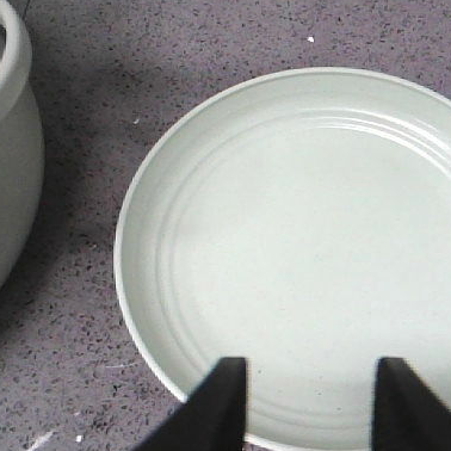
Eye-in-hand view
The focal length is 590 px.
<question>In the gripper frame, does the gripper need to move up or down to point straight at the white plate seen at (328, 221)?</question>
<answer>down</answer>
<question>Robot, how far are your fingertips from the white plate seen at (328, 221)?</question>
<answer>188 mm</answer>
